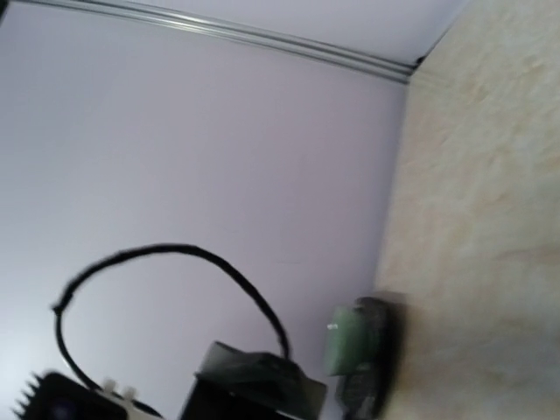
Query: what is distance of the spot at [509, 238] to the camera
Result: About 39.3 centimeters
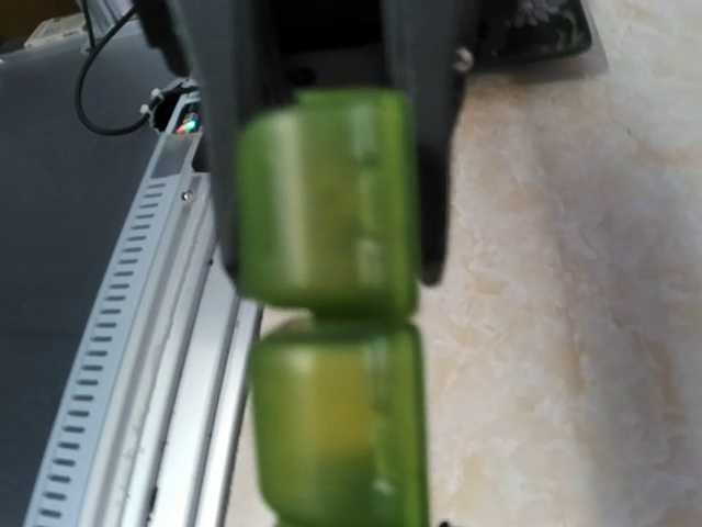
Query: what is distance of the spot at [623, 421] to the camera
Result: About 26.7 centimeters
